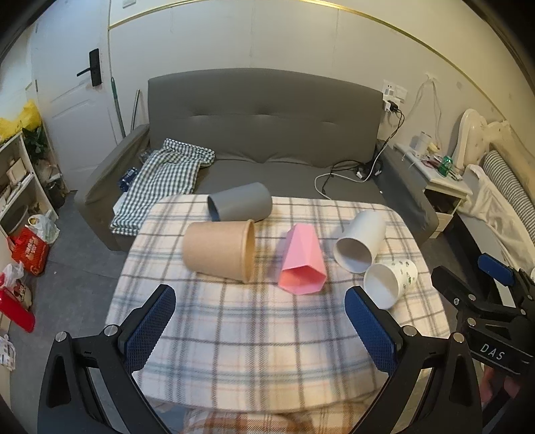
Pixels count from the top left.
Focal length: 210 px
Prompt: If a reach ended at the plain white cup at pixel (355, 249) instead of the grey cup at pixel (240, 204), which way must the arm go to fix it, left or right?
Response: left

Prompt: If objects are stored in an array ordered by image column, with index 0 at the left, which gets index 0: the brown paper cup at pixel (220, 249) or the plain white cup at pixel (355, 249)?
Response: the brown paper cup

